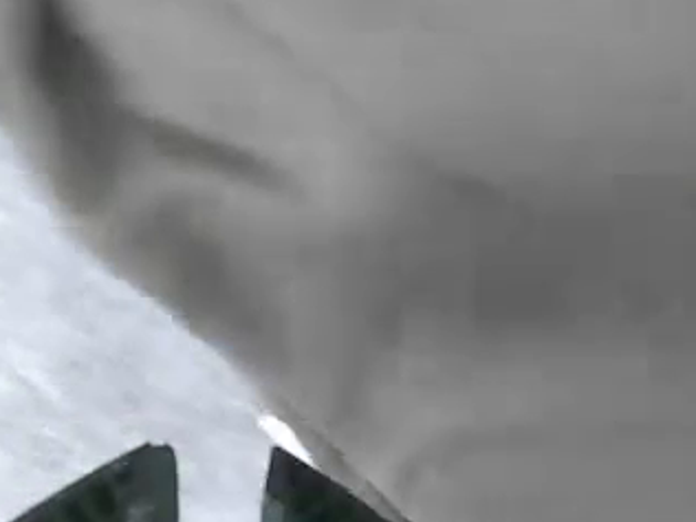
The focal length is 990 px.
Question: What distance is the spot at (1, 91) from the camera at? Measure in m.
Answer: 0.145

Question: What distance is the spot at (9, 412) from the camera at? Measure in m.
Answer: 0.179

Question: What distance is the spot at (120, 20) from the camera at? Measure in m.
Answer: 0.140

